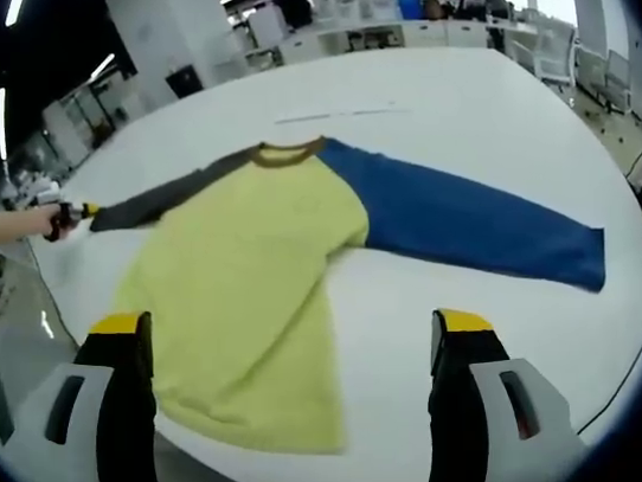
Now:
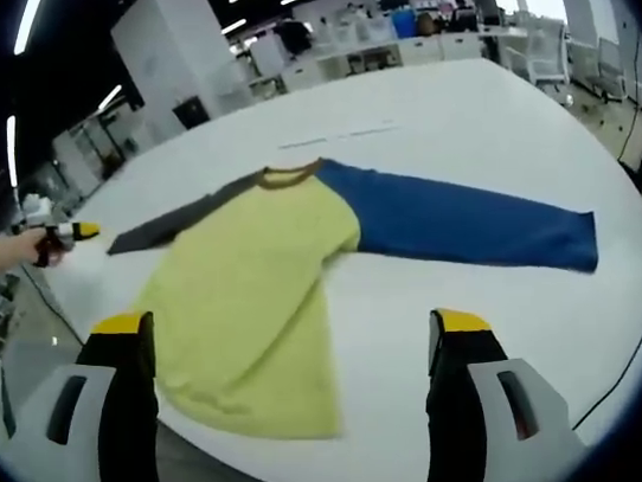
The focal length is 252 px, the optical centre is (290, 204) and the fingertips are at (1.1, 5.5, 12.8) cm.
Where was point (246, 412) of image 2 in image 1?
[242, 423]
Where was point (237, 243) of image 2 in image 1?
[230, 227]
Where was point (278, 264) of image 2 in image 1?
[276, 256]
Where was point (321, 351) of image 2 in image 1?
[324, 359]
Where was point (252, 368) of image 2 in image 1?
[252, 371]
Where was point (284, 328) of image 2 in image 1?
[285, 328]
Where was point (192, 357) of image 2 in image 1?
[183, 356]
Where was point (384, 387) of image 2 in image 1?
[388, 399]
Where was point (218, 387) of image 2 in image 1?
[213, 392]
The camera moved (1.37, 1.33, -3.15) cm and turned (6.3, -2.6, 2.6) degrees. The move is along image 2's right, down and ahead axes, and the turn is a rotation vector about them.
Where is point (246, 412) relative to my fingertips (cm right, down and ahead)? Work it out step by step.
In image 1: (242, 423)
Lens distortion: too large to triangulate
Estimated depth ≈ 16.1 cm
Right of the camera ≈ -3.8 cm
Down from the camera ≈ 18.2 cm
Offset = (right, down, depth) − fingertips = (-3.8, 18.2, 16.1) − (1.1, 5.5, 12.8) = (-4.9, 12.7, 3.3) cm
Would the fingertips close on that exact spot? no
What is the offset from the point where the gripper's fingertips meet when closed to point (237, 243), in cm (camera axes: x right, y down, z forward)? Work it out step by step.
In image 1: (230, 227)
Lens distortion: small
Without the rotation = (230, 227) rotated by (-6.3, 2.6, -2.6) degrees = (243, 257)
Disparity in y = 257 − 243 = 14 px
Pixels from centre = 257 − 204 = 53 px
Depth = (focal length × move down − pixels from centre × move ahead) / disparity = (252 × 1.33 − 53 × (-3.15)) / 14 = (335.16 − (-166.95)) / 14 = 502.11 / 14 = 35.9 cm
Right of the camera ≈ -7.7 cm
Down from the camera ≈ 5.7 cm
Offset = (right, down, depth) − fingertips = (-7.7, 5.7, 35.9) − (1.1, 5.5, 12.8) = (-8.8, 0.2, 23.1) cm
Would the fingertips close on that exact spot? no
